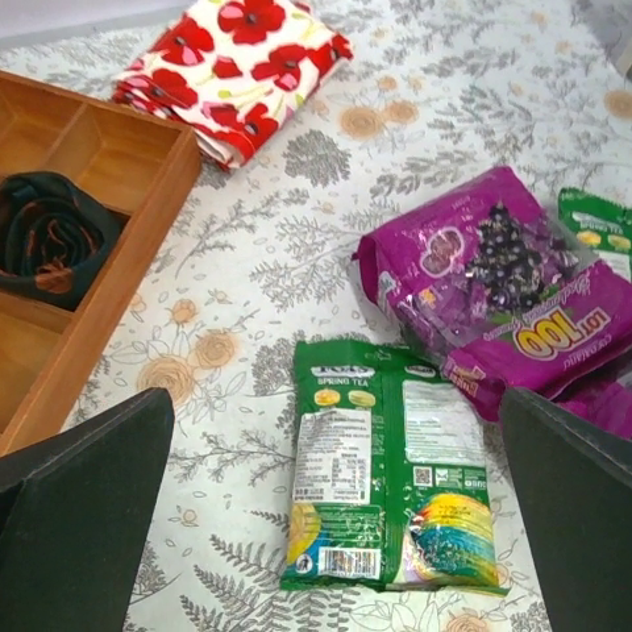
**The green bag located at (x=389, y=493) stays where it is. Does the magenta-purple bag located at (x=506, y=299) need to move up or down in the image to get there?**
Down.

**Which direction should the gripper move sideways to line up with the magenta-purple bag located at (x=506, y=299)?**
Right.

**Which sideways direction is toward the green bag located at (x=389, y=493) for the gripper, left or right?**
Right.

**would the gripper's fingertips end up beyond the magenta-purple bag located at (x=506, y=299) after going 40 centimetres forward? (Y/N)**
Y.

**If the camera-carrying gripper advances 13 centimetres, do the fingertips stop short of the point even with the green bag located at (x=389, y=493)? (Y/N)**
N.

